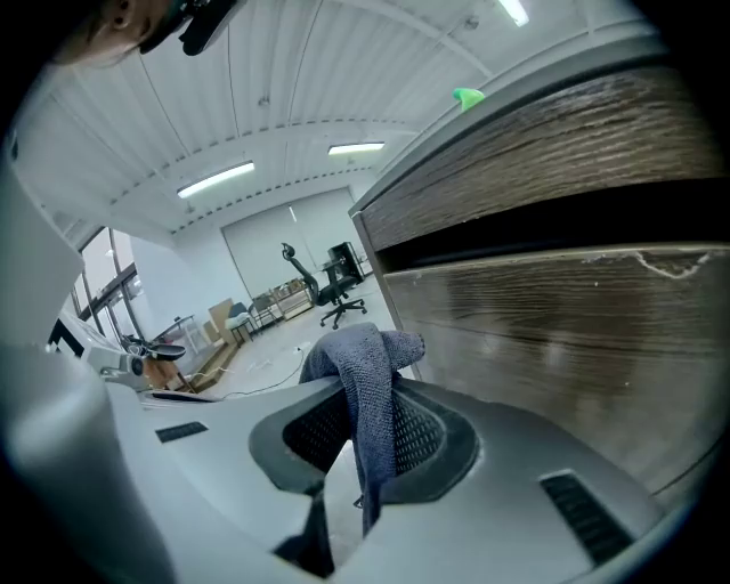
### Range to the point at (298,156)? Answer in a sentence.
The camera is separated from the point at (298,156) by 2.68 meters.

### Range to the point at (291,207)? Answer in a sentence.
The camera is separated from the point at (291,207) by 3.77 meters.

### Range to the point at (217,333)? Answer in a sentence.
The camera is separated from the point at (217,333) by 3.11 meters.

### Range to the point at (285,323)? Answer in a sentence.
The camera is separated from the point at (285,323) by 3.21 meters.

